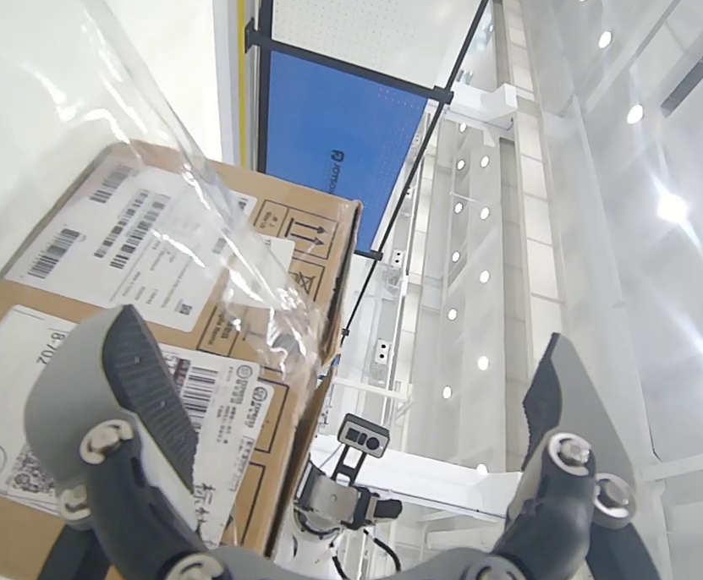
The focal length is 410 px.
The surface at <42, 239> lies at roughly 21 cm from the camera.
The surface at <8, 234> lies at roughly 20 cm from the camera.
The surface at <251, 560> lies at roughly 6 cm from the camera.
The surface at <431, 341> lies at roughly 733 cm from the camera.
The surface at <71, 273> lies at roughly 20 cm from the camera.
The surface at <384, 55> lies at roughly 215 cm from the camera.
